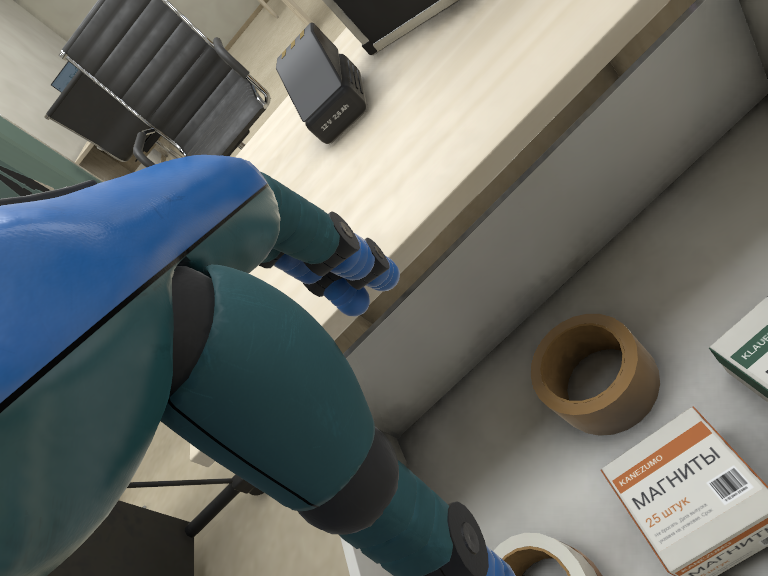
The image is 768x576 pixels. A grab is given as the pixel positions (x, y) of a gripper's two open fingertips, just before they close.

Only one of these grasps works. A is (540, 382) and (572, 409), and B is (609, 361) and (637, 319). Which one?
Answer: B

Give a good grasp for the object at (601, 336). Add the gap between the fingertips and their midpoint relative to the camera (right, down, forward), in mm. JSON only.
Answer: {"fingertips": [[614, 359], [645, 330]], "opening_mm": 37, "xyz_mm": [217, 50, 469]}

